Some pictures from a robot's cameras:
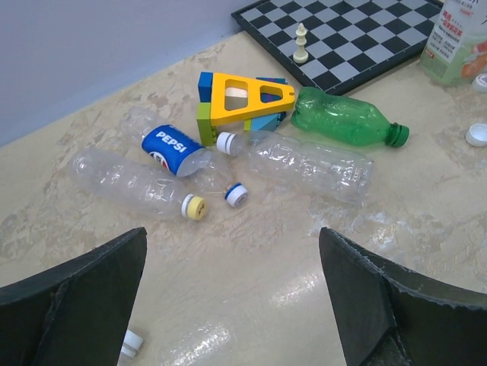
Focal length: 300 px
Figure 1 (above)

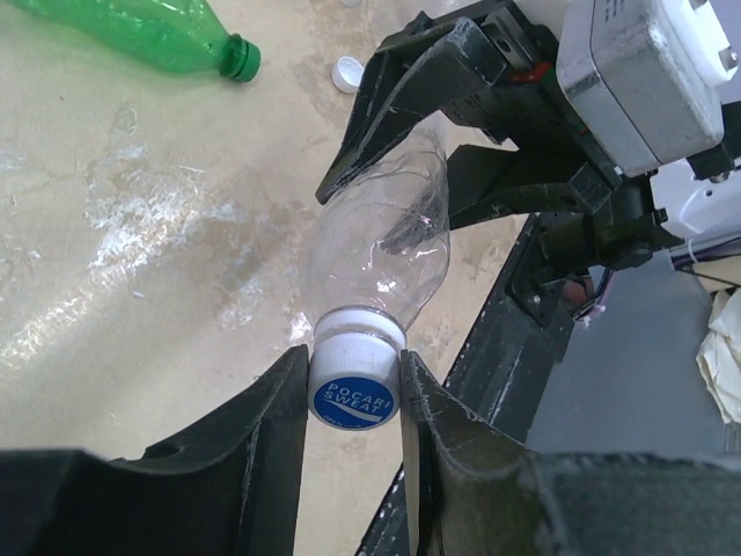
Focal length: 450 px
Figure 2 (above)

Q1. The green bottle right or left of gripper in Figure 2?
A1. left

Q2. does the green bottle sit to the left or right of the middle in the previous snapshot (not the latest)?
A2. right

